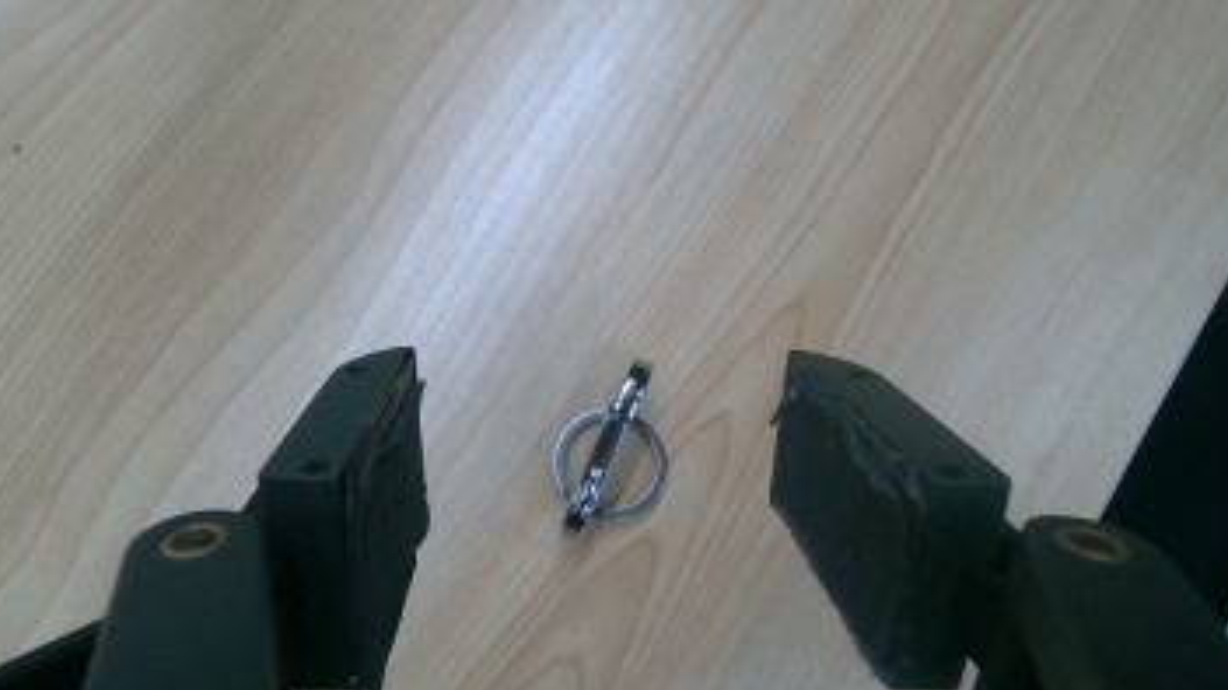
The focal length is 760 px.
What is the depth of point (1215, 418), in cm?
21.3
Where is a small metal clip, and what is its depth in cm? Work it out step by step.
Pixel: (620, 418)
Opposite edges: (554, 456), (657, 436)
Apparent span = sqrt((657 - 554)^2 + (456 - 436)^2) = 105 px
Actual span ≈ 2.9 cm
Distance from the camera = focal length * actual span / apparent span = 760 * 2.9 / 105 = 21.0 cm
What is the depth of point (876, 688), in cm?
20.3
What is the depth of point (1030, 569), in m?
0.071
